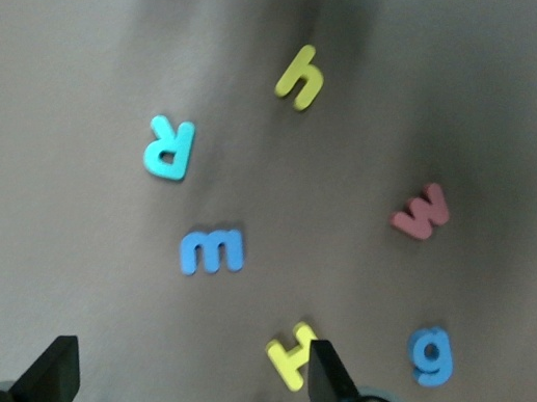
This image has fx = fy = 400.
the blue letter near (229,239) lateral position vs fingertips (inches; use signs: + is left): -0.6
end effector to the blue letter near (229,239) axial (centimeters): 7.7
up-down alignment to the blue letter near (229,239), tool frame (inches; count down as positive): -1.4
